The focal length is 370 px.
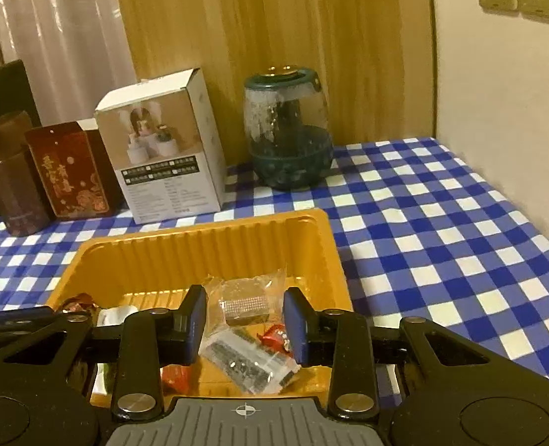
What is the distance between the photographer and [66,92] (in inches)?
51.13

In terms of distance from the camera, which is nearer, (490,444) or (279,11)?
(490,444)

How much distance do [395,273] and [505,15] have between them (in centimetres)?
35.3

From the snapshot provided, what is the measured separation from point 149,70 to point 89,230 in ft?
0.883

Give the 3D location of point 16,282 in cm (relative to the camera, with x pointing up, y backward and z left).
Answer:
(-8.9, -42.5, 35.7)

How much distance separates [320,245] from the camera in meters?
0.331

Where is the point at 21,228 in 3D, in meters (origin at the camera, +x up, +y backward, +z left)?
(-0.013, -0.518, 0.421)

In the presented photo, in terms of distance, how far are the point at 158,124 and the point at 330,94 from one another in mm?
293

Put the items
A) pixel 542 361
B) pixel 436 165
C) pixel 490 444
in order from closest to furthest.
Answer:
pixel 490 444
pixel 542 361
pixel 436 165

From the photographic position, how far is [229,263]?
0.383m

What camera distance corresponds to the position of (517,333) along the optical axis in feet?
0.906

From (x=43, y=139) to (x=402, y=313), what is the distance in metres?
0.526

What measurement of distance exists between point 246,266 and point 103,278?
0.162 meters

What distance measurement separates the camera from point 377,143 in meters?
0.638

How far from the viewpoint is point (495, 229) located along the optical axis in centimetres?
39.9

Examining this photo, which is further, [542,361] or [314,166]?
[314,166]

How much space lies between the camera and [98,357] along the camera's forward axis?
0.270 ft

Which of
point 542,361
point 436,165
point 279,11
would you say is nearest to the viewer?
point 542,361

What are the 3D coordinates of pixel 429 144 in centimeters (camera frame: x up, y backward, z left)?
(13.5, -61.2, -27.6)

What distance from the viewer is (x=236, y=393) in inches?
10.75

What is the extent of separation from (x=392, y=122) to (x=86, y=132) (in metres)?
0.505

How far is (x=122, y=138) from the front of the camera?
0.451 meters

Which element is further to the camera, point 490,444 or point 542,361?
point 542,361
